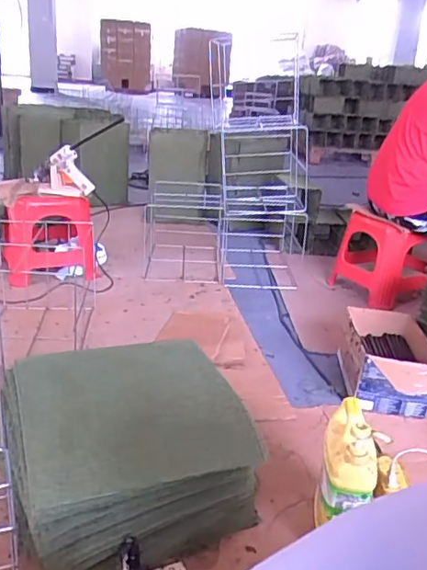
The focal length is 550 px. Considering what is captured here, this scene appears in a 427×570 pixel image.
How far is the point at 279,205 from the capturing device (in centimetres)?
209.2

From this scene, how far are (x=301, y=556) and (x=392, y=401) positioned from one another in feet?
2.913

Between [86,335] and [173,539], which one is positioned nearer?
[173,539]

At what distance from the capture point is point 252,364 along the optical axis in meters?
1.389

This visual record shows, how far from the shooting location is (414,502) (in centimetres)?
36.4

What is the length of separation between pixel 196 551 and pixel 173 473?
20.5cm

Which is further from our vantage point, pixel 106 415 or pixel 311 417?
pixel 311 417

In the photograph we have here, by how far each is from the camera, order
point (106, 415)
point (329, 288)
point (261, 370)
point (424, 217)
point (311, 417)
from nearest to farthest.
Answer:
point (106, 415), point (311, 417), point (261, 370), point (424, 217), point (329, 288)

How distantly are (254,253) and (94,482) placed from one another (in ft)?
5.030

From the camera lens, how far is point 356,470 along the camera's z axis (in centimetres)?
77.7

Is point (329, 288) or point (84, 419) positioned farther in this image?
point (329, 288)

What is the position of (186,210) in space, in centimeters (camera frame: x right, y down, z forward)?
(-9.8, -27.5, 200.5)

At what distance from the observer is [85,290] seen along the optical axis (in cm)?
168.3

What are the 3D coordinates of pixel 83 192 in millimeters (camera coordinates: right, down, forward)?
(-413, -292, 1722)

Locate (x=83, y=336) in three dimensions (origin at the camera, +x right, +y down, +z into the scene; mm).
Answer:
(-354, 138, 1468)

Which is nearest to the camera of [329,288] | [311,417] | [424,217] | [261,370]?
[311,417]

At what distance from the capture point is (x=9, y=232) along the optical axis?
1.691 metres

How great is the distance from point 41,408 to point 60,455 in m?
0.093

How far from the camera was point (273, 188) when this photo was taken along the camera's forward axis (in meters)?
2.216

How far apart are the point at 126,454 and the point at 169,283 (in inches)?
44.37

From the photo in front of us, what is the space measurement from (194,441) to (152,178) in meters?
2.179

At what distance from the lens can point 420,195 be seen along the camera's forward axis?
160.5 centimetres

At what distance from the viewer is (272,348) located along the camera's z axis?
147.2cm
